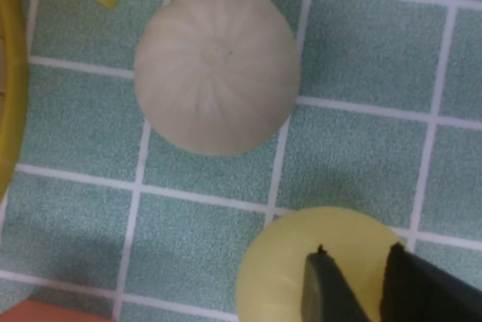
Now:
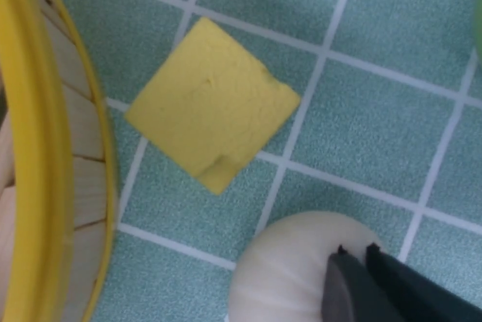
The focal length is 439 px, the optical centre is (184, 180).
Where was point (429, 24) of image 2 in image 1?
out of view
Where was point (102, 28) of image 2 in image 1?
out of view
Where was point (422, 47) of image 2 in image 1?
out of view
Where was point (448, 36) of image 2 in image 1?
out of view
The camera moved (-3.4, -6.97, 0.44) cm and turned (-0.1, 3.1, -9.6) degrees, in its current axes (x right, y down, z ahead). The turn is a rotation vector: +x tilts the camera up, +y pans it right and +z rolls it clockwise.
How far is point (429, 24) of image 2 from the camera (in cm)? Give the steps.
Same point in image 1: out of view, so can't triangulate
Estimated depth ≈ 15.5 cm
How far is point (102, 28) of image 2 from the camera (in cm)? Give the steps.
Same point in image 1: out of view, so can't triangulate
Estimated depth ≈ 16.1 cm
